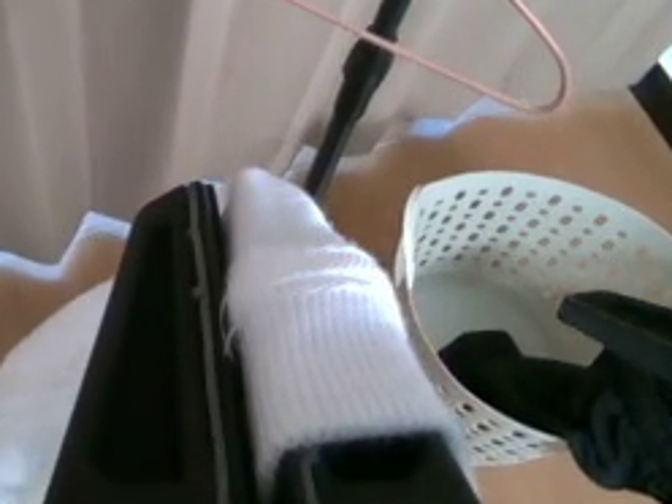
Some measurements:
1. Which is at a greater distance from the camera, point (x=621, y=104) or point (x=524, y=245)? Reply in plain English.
It would be point (x=621, y=104).
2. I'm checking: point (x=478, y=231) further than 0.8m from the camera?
Yes.
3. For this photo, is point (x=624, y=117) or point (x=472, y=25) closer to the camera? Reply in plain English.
Closer: point (x=472, y=25)
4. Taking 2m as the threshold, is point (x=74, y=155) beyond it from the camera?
No.
